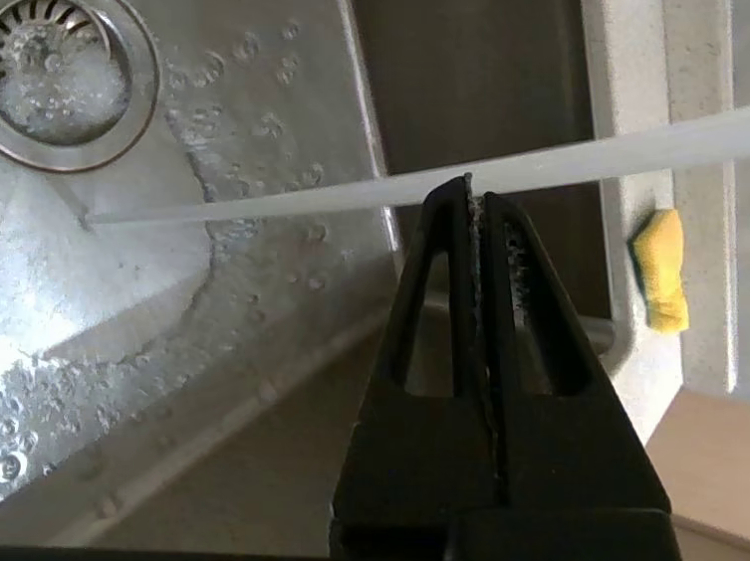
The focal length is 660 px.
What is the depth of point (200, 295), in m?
0.488
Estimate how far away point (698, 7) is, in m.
0.493
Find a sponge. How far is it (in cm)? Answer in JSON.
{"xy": [658, 241], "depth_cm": 49.8}
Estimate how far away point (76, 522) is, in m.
0.416
